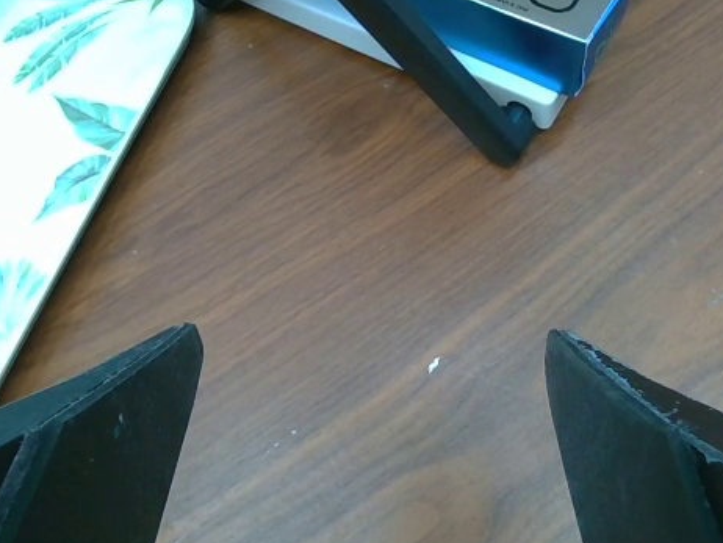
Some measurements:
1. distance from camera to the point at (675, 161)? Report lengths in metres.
Roughly 0.312 m
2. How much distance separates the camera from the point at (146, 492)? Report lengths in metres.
Roughly 0.121 m
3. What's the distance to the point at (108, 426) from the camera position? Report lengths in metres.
Roughly 0.105 m
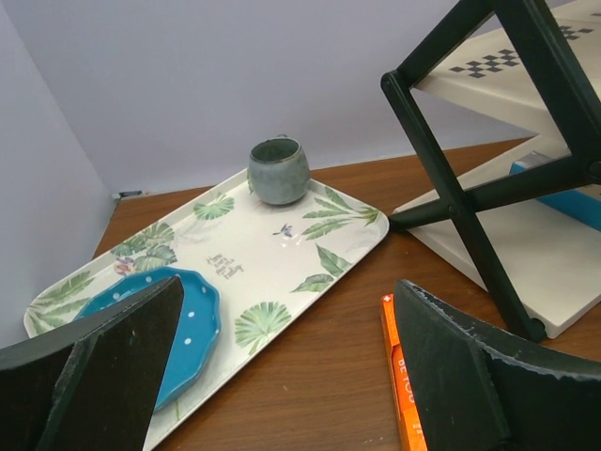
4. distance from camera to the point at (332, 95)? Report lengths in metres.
Roughly 0.629 m
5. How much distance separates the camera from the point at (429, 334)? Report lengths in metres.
Roughly 0.107 m
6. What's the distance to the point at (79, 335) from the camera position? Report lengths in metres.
Roughly 0.086 m
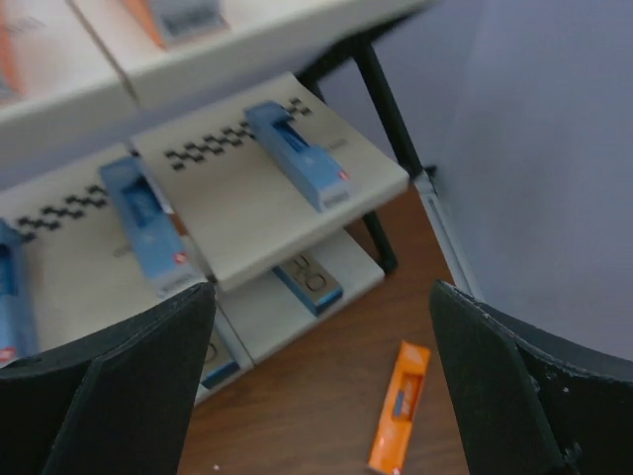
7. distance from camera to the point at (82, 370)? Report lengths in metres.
Roughly 0.070 m
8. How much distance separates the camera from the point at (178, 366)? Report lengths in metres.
Roughly 0.113 m
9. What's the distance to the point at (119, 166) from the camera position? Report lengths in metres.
Roughly 0.397 m
